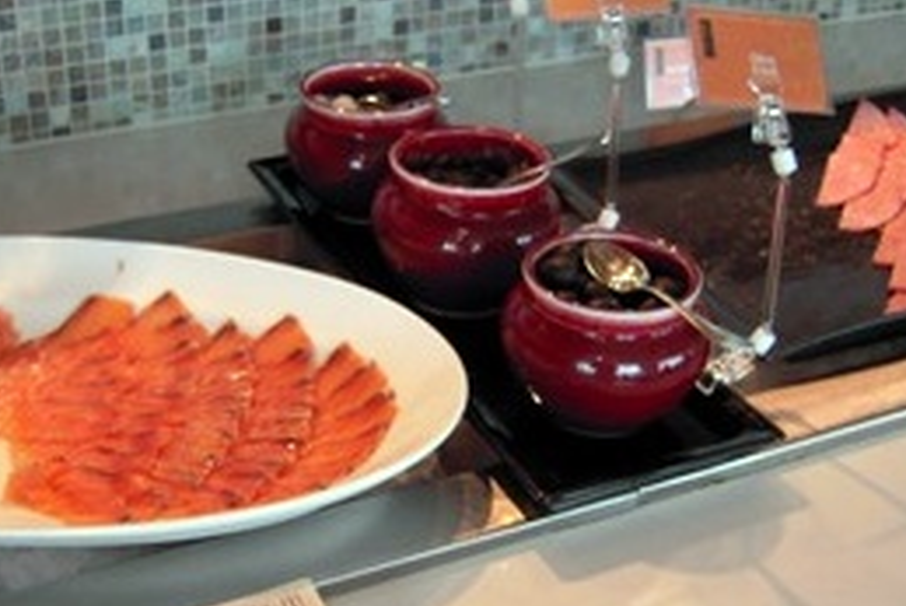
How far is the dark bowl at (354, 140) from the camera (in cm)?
130.4
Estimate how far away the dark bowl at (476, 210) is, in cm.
117.3
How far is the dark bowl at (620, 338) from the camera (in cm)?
105.1
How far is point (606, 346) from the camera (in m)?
0.996
